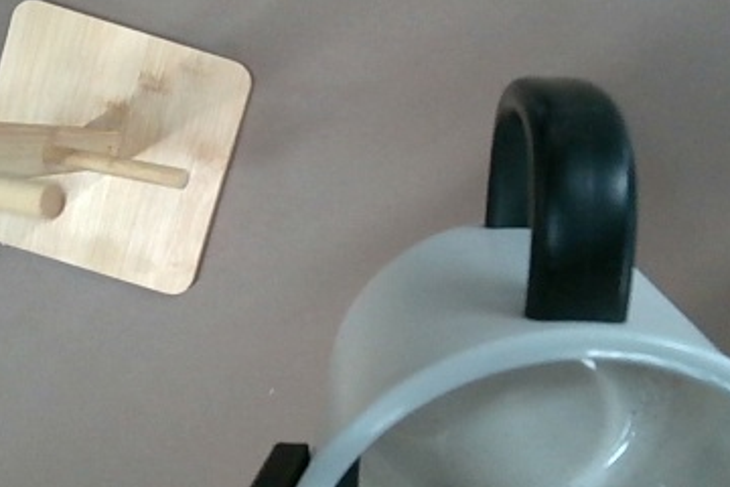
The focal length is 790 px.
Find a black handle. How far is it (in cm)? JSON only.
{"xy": [562, 177], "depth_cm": 12.1}
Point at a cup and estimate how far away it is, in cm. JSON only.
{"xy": [562, 427], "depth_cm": 20.1}
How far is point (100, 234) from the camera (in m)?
0.525
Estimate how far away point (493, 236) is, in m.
0.169
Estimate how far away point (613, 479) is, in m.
0.195
